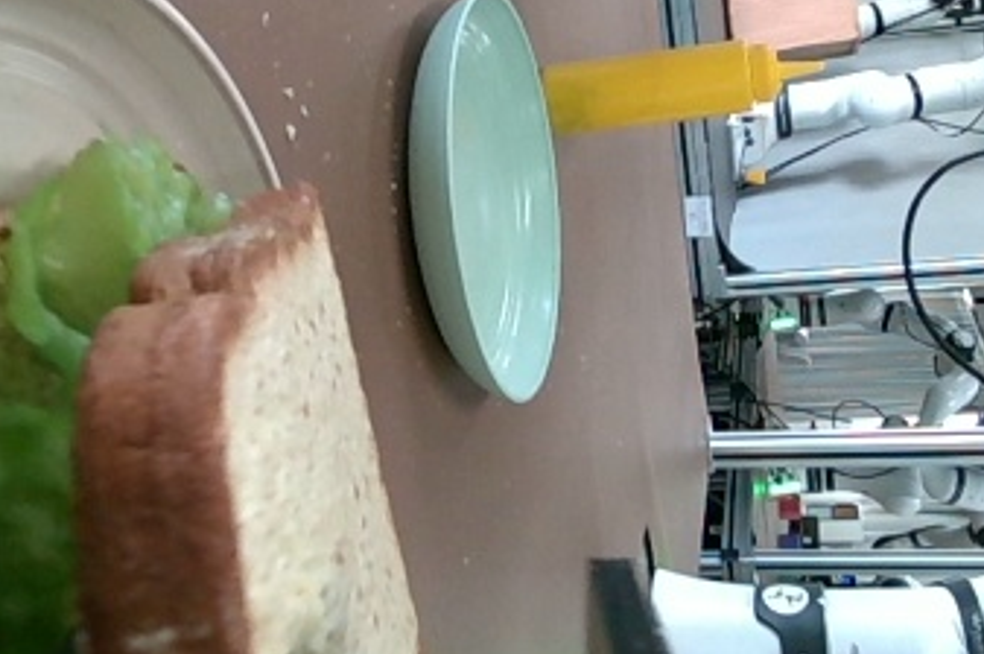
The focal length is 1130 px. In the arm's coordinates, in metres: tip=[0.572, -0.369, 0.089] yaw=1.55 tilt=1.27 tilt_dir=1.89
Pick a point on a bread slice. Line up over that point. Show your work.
Bread slice: pixel (243, 582)
Where the gripper would land: (3, 600)
Gap right in the image: about -0.056 m, after correcting for the viewing angle (in raw pixels, the point is right of the landing spot)
Gap up in the image: about 0.010 m
Image right, in the arm's axes = (cos(yaw), sin(yaw)) = (cos(1.55), sin(1.55)) = (0.021, 1.000)
Image up, in the arm's axes = (-sin(yaw), cos(yaw)) = (-1.000, 0.021)
Move = gap right * image right + gap up * image up = -0.056 * (0.021, 1.000) + 0.010 * (-1.000, 0.021) = (-0.011, -0.056) m
Goal = tip + move = (0.572, -0.369) + (-0.011, -0.056) = (0.561, -0.425) m
Distance to move = sqrt((-0.011)^2 + (-0.056)^2) = 0.057 m
Already lined up (within 0.02 m)? 0.057 >= 0.02, so no
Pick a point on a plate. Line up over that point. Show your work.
Plate: pixel (483, 164)
Where the gripper would land: (3, 600)
Gap right in the image: about 0.372 m
Gap up in the image: about 0.166 m
Image right, in the arm's axes = (cos(yaw), sin(yaw)) = (cos(1.55), sin(1.55)) = (0.021, 1.000)
Image up, in the arm's axes = (-sin(yaw), cos(yaw)) = (-1.000, 0.021)
Move = gap right * image right + gap up * image up = 0.372 * (0.021, 1.000) + 0.166 * (-1.000, 0.021) = (-0.158, 0.375) m
Goal = tip + move = (0.572, -0.369) + (-0.158, 0.375) = (0.414, 0.006) m
Distance to move = sqrt((-0.158)^2 + 0.375^2) = 0.407 m
Already lined up (within 0.02 m)? 0.407 >= 0.02, so no
